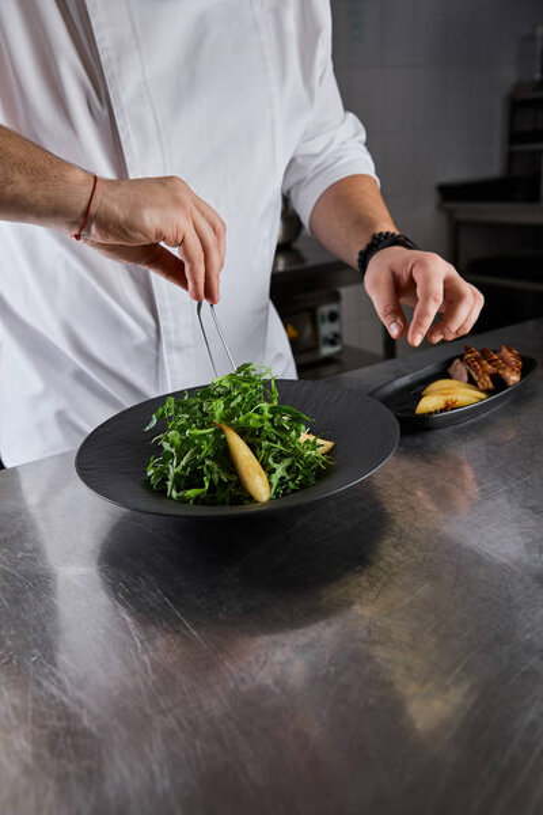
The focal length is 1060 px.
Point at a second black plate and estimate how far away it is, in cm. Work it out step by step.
Position in the image: (418, 381)
Edge pixels: (375, 398), (521, 386)
Size in pixels = sqrt((521 - 375)^2 + (398 - 386)^2) = 146 px
True size: about 14.4 cm
Depth = focal length * true size / size in pixels = 1060 * 14.4 / 146 = 104.5 cm
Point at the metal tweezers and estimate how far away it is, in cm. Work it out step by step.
Position in the image: (219, 333)
Edge pixels: (201, 300), (232, 370)
Size in pixels = sqrt((232 - 201)^2 + (370 - 300)^2) = 77 px
True size: about 7.1 cm
Depth = focal length * true size / size in pixels = 1060 * 7.1 / 77 = 97.7 cm
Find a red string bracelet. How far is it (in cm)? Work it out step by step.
Position in the image: (87, 211)
Edge pixels: (76, 239), (97, 177)
Size in pixels = sqrt((97 - 76)^2 + (239 - 177)^2) = 65 px
True size: about 5.7 cm
Depth = focal length * true size / size in pixels = 1060 * 5.7 / 65 = 93.0 cm
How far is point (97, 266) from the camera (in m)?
1.103
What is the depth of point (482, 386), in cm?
101.8
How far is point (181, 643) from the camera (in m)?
0.728
